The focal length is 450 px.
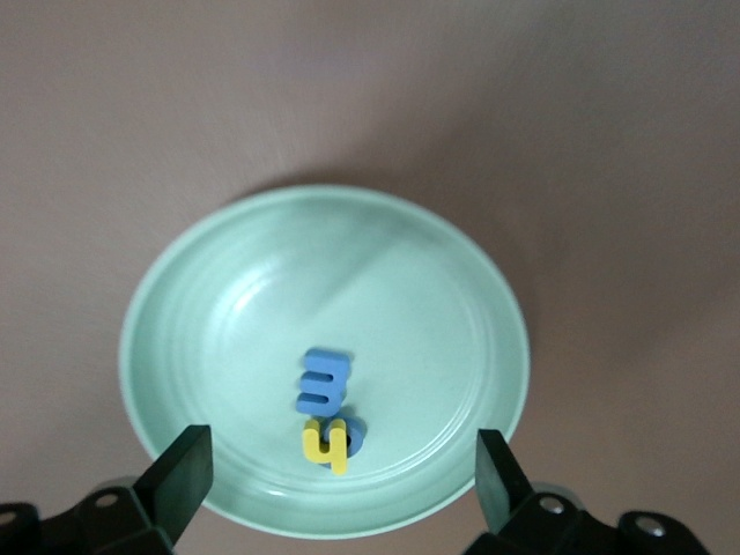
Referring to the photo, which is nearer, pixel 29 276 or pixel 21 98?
pixel 21 98

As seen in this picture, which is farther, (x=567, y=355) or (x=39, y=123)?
(x=567, y=355)

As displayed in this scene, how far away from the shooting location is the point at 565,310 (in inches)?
9.46

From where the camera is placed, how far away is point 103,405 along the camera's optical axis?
0.250 m

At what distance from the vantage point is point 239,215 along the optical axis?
0.640 ft

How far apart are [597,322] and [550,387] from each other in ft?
0.151

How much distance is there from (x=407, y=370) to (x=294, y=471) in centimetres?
9.2

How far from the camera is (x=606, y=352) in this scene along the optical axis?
250 millimetres

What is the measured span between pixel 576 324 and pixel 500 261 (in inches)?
2.30

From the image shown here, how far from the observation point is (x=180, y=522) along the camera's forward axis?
0.126 metres

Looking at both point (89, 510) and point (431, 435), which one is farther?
point (431, 435)

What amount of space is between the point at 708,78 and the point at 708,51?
0.037 ft

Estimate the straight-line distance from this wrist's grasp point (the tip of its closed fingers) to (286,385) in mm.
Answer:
88

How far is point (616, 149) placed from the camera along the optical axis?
21.2 centimetres

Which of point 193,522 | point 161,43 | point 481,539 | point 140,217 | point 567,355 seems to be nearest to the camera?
point 481,539

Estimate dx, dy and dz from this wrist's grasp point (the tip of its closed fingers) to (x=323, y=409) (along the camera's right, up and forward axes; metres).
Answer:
(-0.017, -0.007, 0.079)

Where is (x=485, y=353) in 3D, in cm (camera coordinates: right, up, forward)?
(5.8, -3.7, 23.2)

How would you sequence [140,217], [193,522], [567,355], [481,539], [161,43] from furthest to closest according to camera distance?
[193,522] → [567,355] → [140,217] → [161,43] → [481,539]

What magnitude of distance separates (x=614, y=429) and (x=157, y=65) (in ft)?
1.022

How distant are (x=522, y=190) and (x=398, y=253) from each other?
2.67 inches

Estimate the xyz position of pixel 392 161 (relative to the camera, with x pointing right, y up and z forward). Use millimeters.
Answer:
(9, 57, 210)

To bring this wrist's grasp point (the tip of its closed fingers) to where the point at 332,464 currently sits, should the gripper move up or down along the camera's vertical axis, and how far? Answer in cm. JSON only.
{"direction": "down", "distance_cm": 3.8}

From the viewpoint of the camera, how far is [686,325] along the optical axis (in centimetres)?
24.7

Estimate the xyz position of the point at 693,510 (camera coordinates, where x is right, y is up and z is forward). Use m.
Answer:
(0.212, -0.151, 0.295)

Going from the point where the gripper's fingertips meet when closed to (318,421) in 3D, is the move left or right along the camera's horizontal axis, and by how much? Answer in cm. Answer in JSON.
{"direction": "left", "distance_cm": 2.1}

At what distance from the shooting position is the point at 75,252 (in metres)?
0.220

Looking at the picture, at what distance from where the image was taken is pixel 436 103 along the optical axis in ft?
0.664
